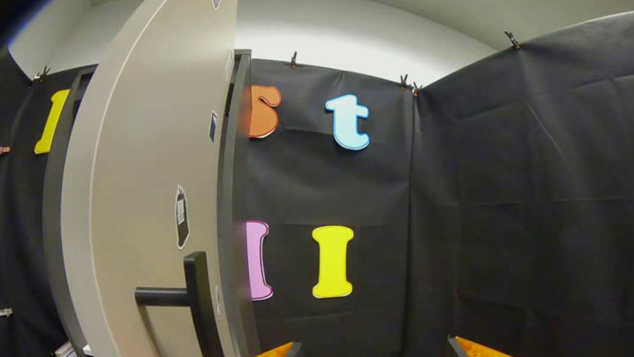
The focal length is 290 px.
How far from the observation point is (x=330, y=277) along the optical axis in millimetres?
861

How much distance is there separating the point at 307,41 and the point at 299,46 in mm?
54

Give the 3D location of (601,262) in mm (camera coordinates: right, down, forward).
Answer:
(547, 163, 314)

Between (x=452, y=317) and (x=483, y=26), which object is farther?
(x=483, y=26)

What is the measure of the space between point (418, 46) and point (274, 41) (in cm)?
80.2

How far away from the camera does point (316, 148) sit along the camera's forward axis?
951mm

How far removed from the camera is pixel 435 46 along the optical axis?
1432 mm

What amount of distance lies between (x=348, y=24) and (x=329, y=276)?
4.502ft

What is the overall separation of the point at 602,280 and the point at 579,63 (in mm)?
579

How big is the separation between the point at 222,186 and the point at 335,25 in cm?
131.2

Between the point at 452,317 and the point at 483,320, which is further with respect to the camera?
the point at 452,317

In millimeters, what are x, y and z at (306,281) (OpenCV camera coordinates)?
(-41, 366, 843)

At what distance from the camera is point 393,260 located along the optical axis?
0.910 metres

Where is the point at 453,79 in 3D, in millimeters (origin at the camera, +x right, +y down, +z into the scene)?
(453, -416, 858)

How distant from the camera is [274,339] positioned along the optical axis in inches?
30.30

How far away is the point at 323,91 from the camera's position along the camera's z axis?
1.020 metres

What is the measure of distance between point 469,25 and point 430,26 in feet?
1.218

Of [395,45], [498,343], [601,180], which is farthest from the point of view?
[395,45]

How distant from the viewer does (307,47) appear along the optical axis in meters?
1.185

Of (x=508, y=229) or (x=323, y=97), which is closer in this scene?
(x=508, y=229)

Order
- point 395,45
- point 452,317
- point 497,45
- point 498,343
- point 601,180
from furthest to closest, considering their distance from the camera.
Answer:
point 497,45 → point 395,45 → point 452,317 → point 498,343 → point 601,180

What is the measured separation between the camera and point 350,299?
0.852m

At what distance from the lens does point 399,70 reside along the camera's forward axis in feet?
4.013
